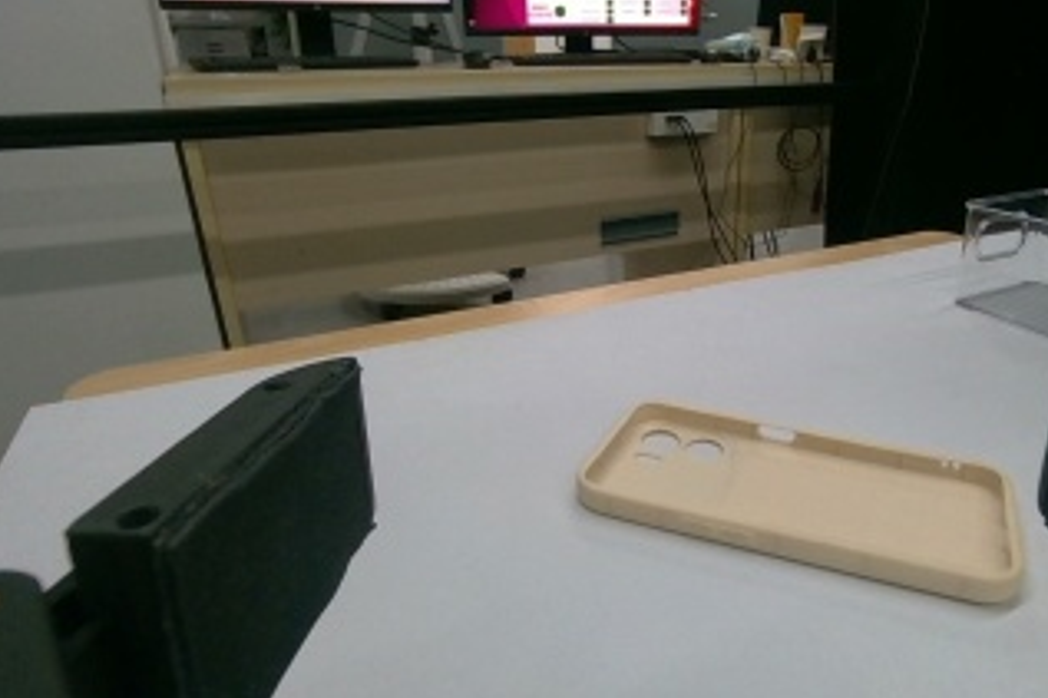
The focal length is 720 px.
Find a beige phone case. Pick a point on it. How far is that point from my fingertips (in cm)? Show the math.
Where the fingertips would meet: pixel (687, 388), depth ≈ 11.4 cm
Beige phone case: pixel (808, 507), depth ≈ 29.1 cm
Forward = object depth − fingertip depth = 29.1 − 11.4 = 17.7 cm
Right of the fingertips ≈ 6.4 cm
Down from the fingertips ≈ 6.0 cm
Distance = √(forward² + right² + down²) = √(17.7² + 6.4² + 6.0²) = 19.8 cm
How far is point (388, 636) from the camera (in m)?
0.229
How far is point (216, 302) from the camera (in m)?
1.323
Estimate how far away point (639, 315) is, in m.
0.499
